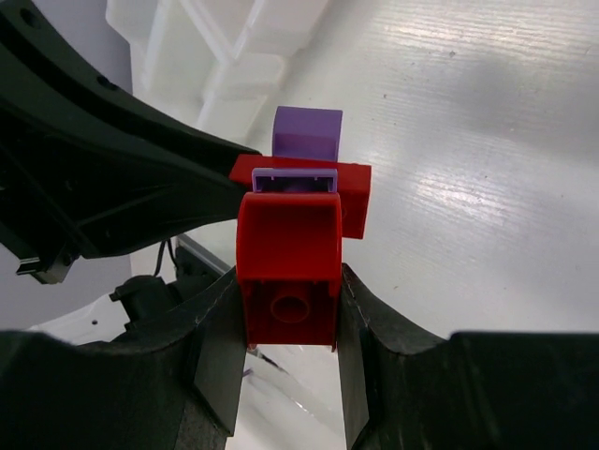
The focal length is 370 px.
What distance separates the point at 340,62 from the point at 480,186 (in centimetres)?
17.0

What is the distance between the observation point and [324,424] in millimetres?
493

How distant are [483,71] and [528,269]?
14.9cm

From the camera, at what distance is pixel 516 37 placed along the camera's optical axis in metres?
0.24

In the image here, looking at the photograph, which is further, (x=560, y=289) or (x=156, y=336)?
(x=560, y=289)

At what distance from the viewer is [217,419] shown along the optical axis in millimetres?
90

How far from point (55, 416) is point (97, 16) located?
73.3 centimetres

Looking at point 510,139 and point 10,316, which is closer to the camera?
point 510,139

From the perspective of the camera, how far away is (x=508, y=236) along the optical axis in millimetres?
278

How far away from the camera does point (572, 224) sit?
0.25 meters

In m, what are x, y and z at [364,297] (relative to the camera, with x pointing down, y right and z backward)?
(0.021, 0.016, -0.103)

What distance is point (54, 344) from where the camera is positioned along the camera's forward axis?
39mm

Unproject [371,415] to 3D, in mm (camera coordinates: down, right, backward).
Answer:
(33, 11, -63)

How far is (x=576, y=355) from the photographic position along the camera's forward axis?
32 millimetres

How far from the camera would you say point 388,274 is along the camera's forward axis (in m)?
0.36

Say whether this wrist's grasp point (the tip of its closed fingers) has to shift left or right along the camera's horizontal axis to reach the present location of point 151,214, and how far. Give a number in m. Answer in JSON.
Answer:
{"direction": "left", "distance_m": 0.066}

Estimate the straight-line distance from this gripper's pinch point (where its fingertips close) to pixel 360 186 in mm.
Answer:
46

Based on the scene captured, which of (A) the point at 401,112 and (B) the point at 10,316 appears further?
(B) the point at 10,316

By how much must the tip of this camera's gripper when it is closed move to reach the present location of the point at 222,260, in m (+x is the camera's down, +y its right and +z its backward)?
(0.038, -0.124, -0.413)

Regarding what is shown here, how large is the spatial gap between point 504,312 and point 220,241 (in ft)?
1.29

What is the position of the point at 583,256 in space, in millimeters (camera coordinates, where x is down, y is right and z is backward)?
(23, 189, -248)

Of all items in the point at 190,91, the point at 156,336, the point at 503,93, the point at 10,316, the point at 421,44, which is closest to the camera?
the point at 156,336

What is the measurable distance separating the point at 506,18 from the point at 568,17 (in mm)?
36

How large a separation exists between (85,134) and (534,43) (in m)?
0.27

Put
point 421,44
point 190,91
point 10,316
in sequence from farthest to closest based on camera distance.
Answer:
point 10,316
point 190,91
point 421,44

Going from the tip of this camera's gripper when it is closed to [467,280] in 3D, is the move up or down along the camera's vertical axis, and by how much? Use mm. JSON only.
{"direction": "down", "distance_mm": 30}

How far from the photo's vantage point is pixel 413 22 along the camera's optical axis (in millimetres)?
288
